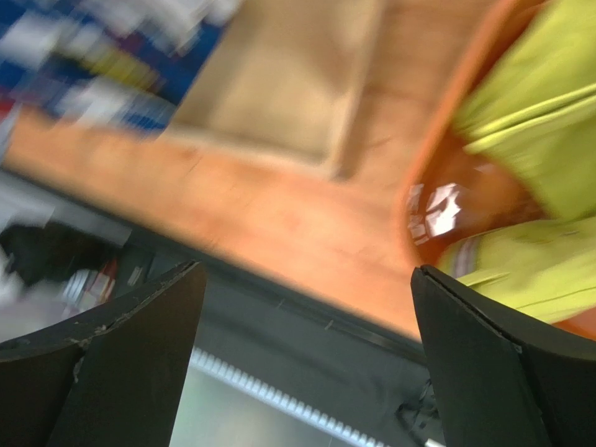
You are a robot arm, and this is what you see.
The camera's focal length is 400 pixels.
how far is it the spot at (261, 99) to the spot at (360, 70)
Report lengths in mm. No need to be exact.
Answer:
146 millimetres
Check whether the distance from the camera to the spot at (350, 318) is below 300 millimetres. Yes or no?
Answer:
no
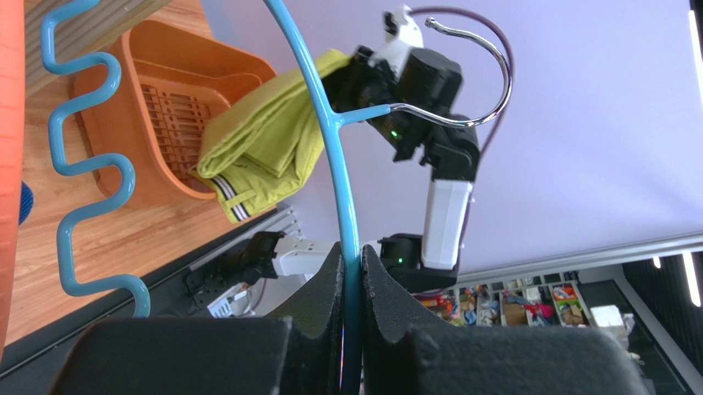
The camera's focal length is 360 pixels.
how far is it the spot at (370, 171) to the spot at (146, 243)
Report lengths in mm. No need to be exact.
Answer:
509 millimetres
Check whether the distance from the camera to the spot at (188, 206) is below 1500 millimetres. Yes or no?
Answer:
yes
